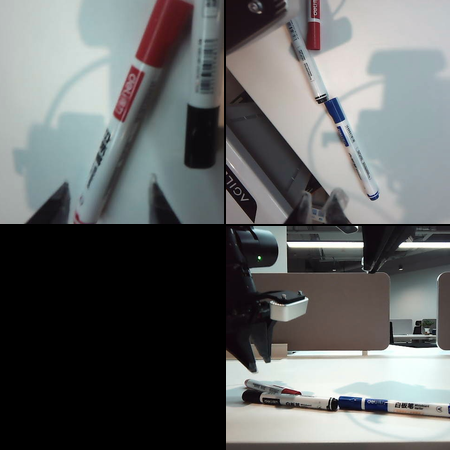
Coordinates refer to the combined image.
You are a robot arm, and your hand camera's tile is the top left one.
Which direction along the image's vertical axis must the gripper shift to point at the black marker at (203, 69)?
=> up
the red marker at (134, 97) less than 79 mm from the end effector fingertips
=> yes
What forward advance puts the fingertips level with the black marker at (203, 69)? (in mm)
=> 36
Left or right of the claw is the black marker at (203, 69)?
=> right
